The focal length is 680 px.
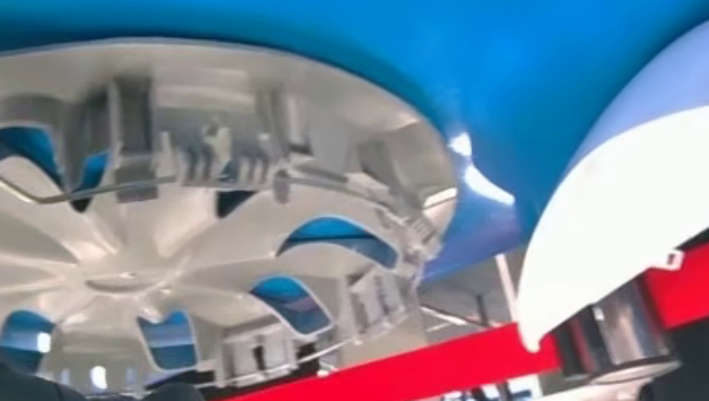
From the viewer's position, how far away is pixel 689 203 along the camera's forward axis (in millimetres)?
441

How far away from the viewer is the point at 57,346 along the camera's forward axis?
0.478m

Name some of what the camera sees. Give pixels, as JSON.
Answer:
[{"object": "wheel cover", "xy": [128, 227]}]

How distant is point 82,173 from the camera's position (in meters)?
0.243

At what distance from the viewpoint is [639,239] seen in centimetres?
45.1

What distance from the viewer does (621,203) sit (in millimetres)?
427
